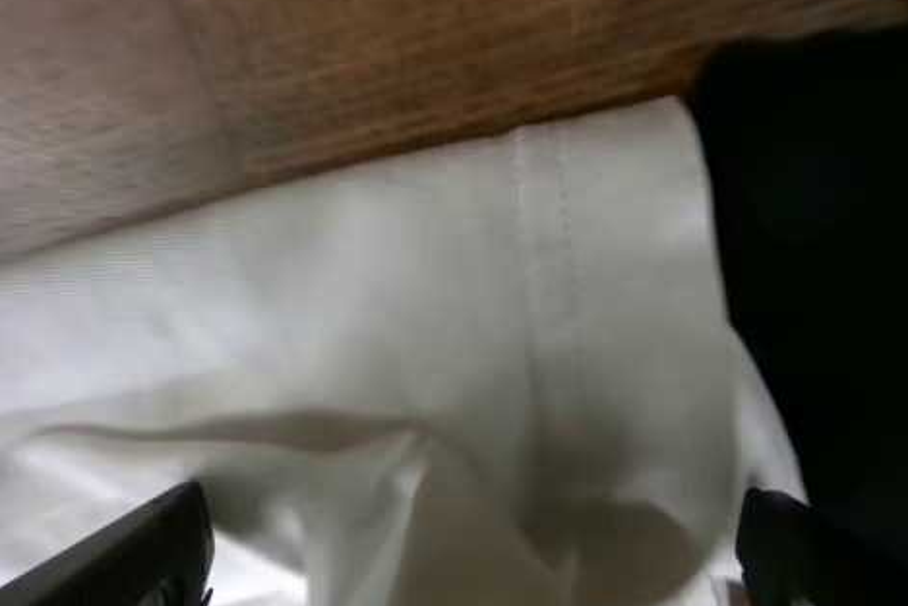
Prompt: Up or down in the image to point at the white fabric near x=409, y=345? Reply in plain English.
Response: Direction: up.

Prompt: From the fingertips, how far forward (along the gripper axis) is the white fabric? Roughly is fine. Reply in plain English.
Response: About 1 inch along the axis.

